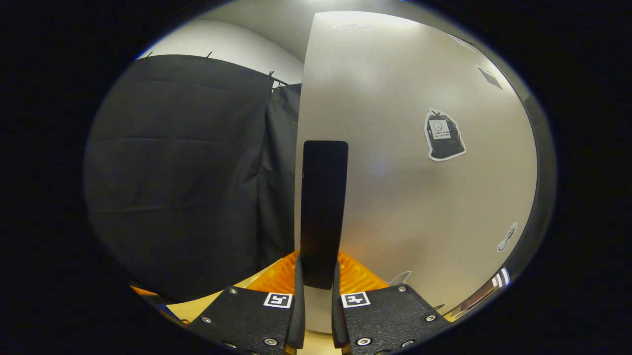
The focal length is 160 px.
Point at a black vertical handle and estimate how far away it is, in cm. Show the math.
Pixel: (326, 153)
Edges: (301, 213), (343, 215)
Span in the image = √((343 - 301)² + (215 - 213)²) = 42 px
Actual span ≈ 3.3 cm
Distance from the camera = focal length × actual span / span in the image = 160 × 3.3 / 42 = 12.6 cm
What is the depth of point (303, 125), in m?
0.161
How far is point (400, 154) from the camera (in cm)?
12.8
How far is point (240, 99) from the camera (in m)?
0.828
